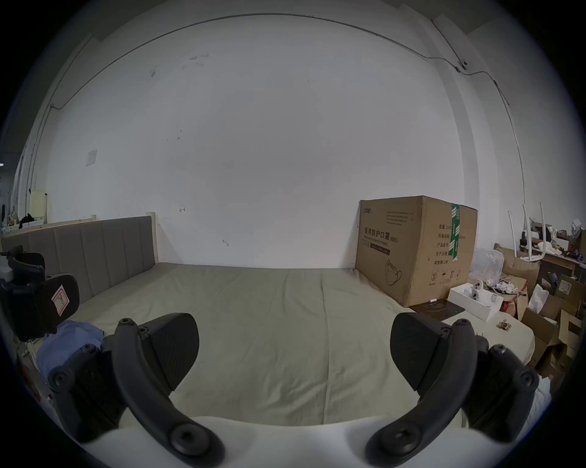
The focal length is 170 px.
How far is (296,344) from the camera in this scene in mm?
445

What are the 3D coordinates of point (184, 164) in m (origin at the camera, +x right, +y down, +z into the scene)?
(-0.770, -0.493, 1.013)

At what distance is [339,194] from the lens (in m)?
1.139

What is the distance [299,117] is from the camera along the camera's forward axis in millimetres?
1033

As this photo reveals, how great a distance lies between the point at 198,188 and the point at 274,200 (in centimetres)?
54.3

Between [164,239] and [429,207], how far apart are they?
1611mm

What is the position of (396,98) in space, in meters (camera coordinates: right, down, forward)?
(0.896, -1.179, 1.016)

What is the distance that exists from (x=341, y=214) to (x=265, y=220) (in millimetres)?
518

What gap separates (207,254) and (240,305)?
0.615 metres

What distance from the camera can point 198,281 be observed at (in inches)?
32.51

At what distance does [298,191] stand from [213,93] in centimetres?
104.9

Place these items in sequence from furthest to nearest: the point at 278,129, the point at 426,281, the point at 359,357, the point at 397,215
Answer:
the point at 278,129
the point at 397,215
the point at 426,281
the point at 359,357

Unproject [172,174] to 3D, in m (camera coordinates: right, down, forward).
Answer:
(-0.873, -0.432, 1.011)

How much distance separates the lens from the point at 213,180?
1.054 metres

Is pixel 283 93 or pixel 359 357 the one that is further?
pixel 283 93

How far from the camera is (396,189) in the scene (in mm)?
1154

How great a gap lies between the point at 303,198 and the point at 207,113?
97.2 cm

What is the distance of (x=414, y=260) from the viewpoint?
2.024 ft

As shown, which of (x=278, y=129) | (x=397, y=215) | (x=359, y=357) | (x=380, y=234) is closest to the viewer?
(x=359, y=357)

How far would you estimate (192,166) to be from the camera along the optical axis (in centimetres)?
102.2

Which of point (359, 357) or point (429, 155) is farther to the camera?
point (429, 155)

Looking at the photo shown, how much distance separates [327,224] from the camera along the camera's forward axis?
116.2 cm
